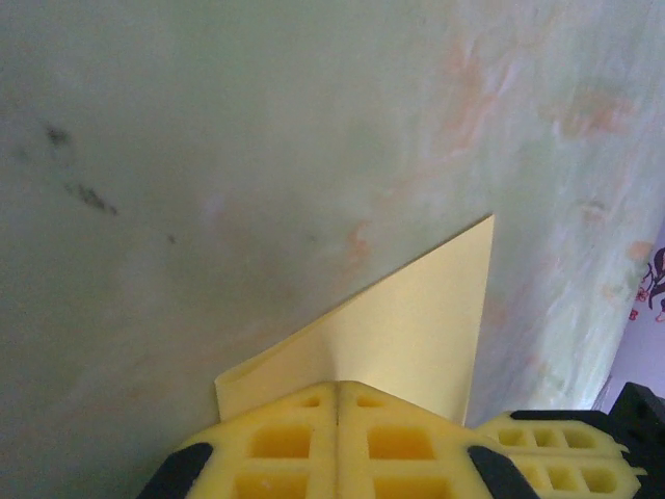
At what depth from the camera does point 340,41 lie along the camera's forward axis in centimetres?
6.7

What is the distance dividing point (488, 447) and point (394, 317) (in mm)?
43

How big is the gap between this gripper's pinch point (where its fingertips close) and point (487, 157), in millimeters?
74

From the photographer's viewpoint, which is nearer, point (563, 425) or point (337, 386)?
point (337, 386)

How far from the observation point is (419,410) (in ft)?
0.248

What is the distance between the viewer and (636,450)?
0.147m

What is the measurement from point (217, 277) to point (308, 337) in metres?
0.027

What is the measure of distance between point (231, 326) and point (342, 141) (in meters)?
0.038

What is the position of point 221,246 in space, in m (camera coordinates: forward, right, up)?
(0.062, -0.017, 0.000)

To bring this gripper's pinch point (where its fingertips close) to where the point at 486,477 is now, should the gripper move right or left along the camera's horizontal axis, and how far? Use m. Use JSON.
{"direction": "right", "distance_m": 0.020}

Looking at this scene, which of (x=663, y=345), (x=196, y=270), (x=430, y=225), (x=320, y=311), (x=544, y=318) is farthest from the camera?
(x=663, y=345)

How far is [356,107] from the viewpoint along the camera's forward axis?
74mm

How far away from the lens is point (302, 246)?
0.074m

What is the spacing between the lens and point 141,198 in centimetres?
5.1

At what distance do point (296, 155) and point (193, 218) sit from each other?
20 mm

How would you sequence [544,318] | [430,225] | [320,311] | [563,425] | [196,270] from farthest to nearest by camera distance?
[544,318] → [563,425] → [430,225] → [320,311] → [196,270]

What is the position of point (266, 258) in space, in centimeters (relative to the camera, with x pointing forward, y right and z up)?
(6.9, -1.1, -0.2)

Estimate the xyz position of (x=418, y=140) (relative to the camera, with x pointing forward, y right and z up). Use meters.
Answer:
(0.090, 0.019, 0.024)

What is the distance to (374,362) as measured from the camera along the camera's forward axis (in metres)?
0.103

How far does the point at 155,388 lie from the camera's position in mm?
61

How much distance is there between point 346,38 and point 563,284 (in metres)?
0.207

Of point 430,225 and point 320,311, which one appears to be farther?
point 430,225

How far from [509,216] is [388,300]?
0.218 ft

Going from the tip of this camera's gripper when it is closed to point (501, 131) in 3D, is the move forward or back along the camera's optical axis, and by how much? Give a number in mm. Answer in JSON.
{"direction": "forward", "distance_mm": 22}

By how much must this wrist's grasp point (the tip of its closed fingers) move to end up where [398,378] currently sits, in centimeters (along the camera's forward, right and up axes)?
(2.0, 1.8, -0.7)

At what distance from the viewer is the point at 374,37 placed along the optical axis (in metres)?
0.072

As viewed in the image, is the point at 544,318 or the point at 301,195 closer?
the point at 301,195
